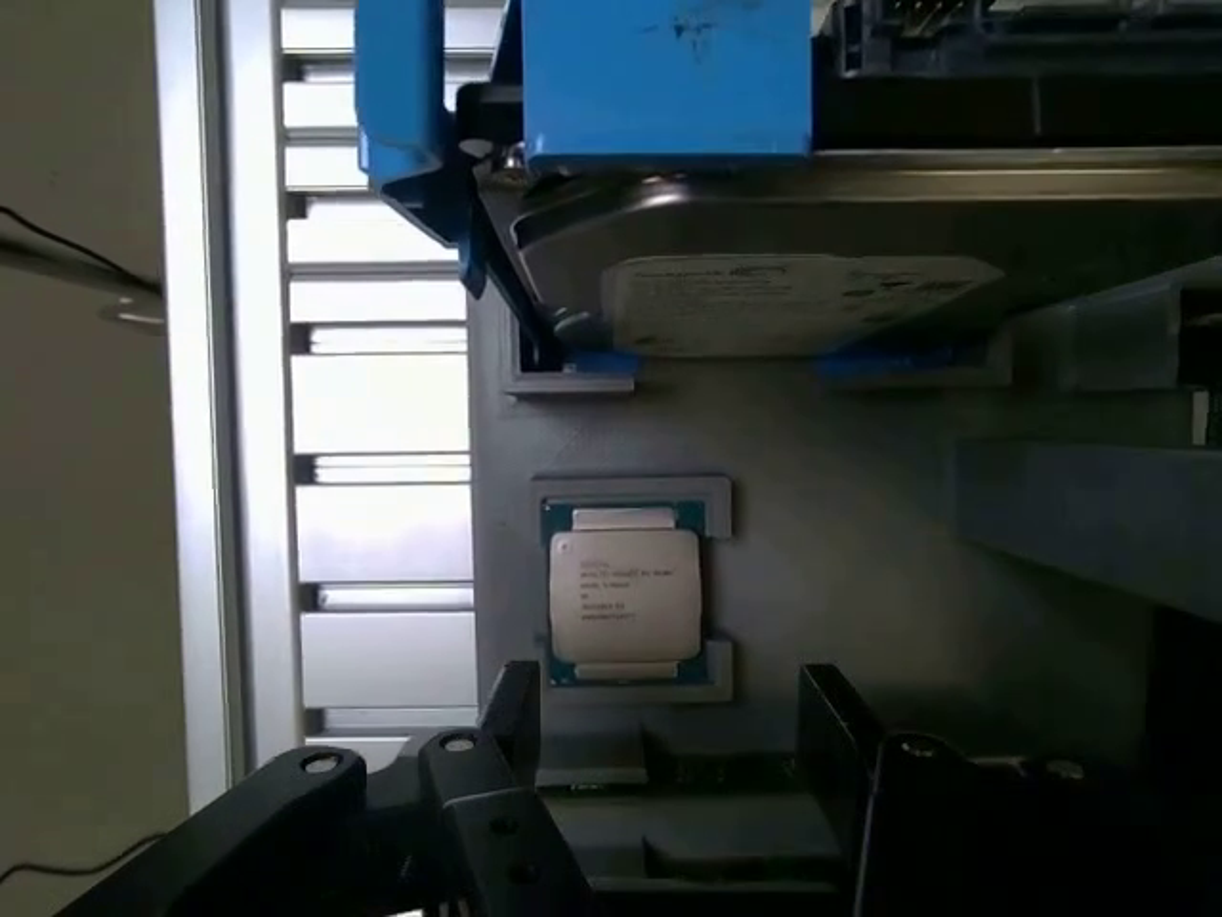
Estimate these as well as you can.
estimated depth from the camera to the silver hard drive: 3.7 inches
